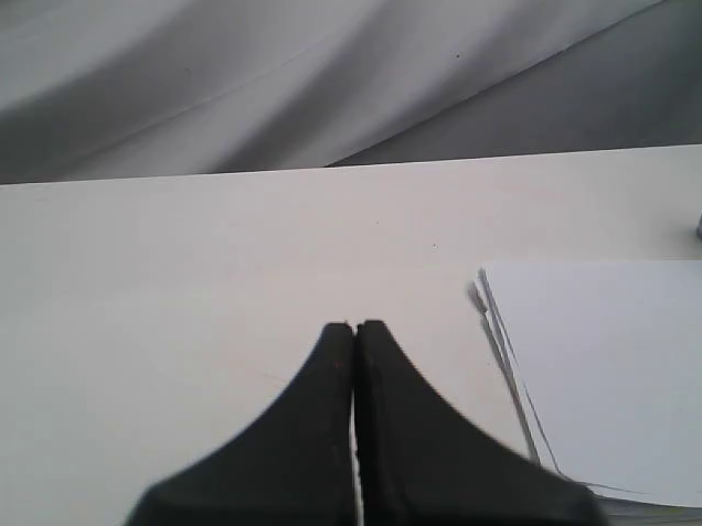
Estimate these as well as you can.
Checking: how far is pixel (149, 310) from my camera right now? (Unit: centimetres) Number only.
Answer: 47.1
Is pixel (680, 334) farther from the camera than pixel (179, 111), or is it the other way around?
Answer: pixel (179, 111)
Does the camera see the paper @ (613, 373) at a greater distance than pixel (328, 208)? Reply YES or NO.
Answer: NO
